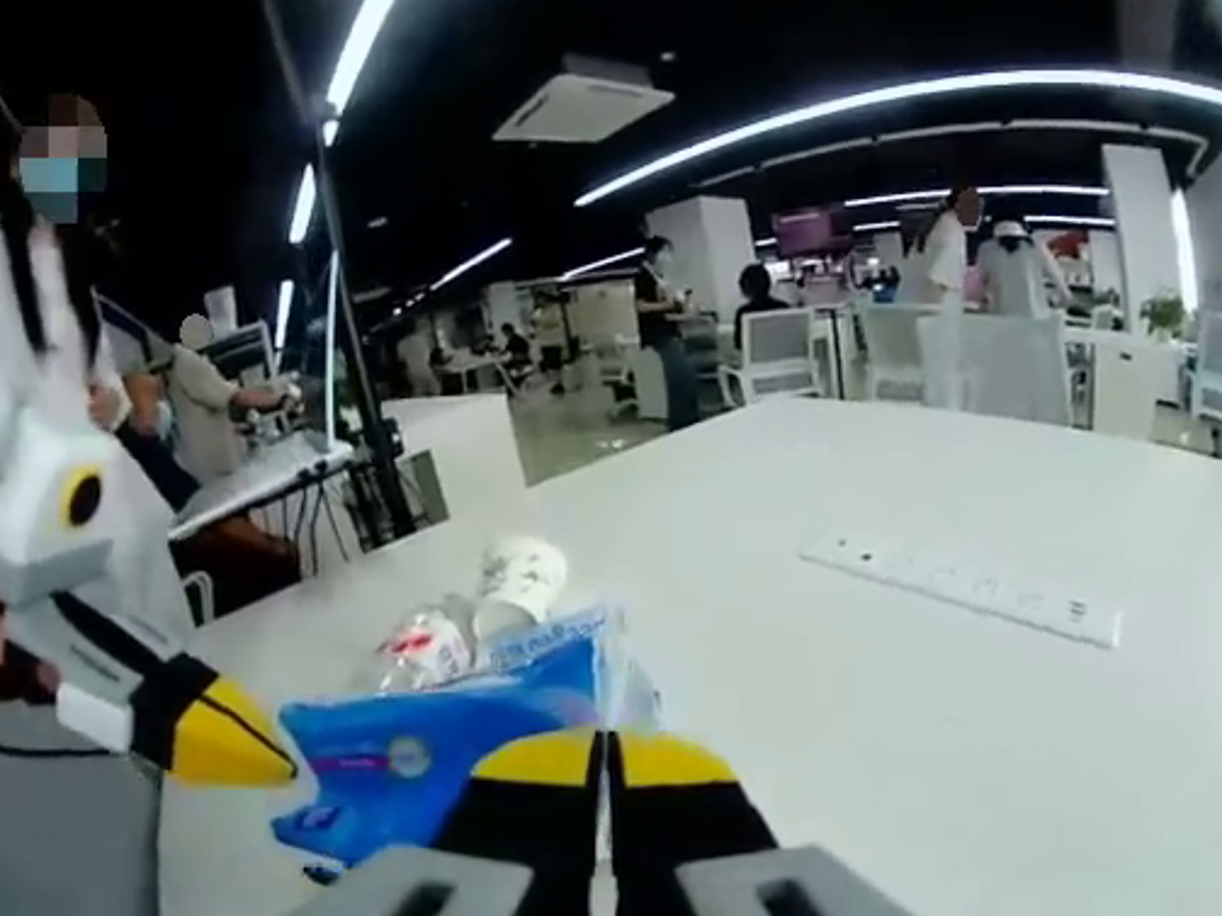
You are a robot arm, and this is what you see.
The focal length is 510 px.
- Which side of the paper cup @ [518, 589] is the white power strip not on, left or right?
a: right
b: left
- b
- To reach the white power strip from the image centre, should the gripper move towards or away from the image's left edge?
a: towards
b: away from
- b
